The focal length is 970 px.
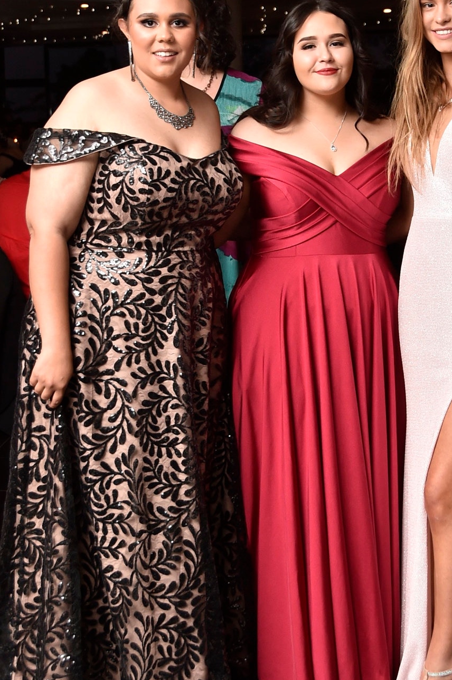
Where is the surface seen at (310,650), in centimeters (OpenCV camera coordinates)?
(21, 76, 245)

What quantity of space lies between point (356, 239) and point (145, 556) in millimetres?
901

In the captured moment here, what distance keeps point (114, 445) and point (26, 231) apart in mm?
3139

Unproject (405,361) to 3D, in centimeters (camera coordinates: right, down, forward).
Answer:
(44, 5, 236)

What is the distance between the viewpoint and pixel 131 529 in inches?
87.4

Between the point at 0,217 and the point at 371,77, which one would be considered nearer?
the point at 371,77

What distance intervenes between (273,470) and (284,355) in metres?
0.29

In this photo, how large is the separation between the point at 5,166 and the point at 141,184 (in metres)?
4.64

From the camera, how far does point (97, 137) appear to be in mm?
2090

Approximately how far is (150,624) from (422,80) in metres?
1.40

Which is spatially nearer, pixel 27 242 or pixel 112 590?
pixel 112 590

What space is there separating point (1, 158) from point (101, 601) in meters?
4.73

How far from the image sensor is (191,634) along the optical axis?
7.41ft

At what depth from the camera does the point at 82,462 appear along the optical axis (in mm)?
2221

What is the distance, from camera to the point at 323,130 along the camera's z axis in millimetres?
2411

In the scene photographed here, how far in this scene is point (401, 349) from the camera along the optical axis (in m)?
2.39

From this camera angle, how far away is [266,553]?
2482 millimetres

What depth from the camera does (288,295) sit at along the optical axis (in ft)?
7.83

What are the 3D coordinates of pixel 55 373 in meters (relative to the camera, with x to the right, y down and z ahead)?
(-0.37, 0.07, 2.15)

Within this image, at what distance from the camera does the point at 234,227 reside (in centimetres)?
242
